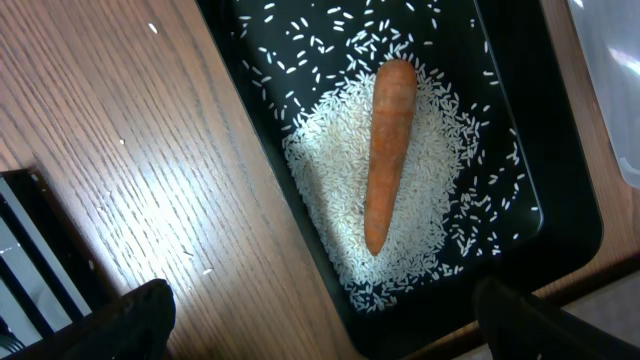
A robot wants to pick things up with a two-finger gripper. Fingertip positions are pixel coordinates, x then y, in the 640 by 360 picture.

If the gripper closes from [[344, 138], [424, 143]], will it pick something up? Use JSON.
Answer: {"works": true}

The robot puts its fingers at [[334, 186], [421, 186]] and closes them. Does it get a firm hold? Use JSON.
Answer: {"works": true}

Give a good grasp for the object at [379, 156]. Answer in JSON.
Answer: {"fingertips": [[350, 158], [413, 162]]}

